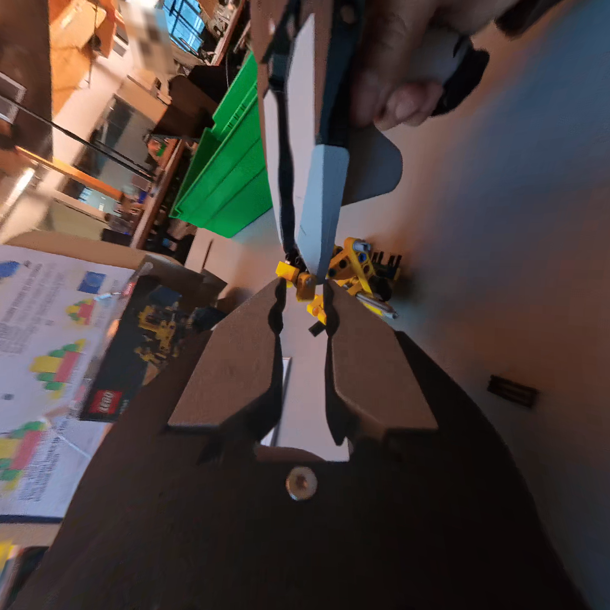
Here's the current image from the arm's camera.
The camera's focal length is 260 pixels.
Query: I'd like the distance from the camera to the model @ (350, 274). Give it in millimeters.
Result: Depth: 147 millimeters.
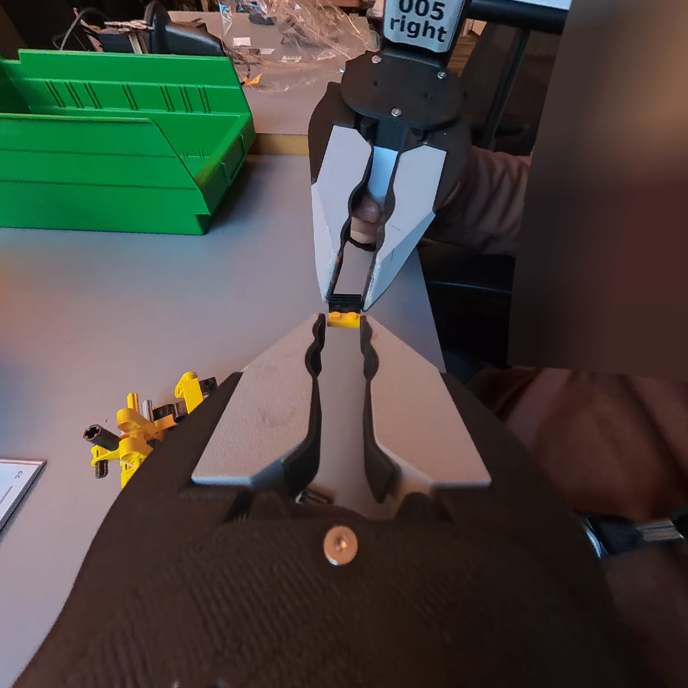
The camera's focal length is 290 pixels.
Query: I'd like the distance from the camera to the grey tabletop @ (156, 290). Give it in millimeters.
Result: Depth: 249 millimeters.
